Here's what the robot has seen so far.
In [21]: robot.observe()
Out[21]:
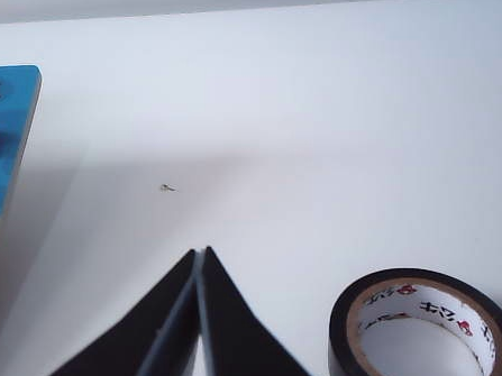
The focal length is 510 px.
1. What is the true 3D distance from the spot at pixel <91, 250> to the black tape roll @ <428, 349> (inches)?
6.3
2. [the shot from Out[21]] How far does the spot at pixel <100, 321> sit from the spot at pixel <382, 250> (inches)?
5.2
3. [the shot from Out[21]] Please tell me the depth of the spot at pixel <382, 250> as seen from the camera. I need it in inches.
9.6
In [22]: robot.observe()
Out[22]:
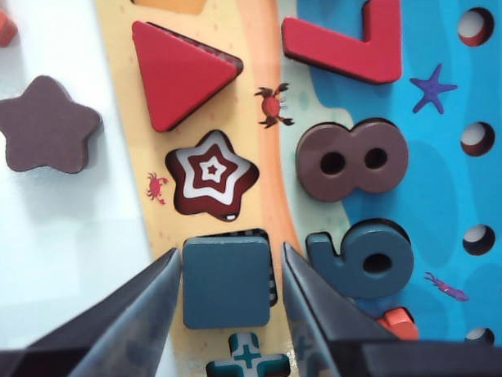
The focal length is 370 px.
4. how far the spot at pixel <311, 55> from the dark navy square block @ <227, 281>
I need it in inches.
3.5
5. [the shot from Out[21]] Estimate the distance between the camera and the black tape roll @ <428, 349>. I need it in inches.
7.9
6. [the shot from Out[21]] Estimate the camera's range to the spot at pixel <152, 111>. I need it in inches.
14.1
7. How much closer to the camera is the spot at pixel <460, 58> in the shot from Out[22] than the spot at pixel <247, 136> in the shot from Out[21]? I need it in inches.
7.6
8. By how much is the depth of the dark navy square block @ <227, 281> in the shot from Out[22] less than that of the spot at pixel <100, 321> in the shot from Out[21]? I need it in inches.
2.9
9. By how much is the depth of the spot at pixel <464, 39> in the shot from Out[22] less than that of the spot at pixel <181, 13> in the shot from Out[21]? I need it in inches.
15.0
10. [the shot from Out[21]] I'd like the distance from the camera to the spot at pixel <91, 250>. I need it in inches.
10.0
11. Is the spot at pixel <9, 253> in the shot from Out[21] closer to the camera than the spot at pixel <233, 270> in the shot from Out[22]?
no
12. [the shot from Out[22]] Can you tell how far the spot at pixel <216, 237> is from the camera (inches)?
5.9
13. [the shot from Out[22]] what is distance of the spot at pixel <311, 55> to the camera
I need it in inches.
5.1
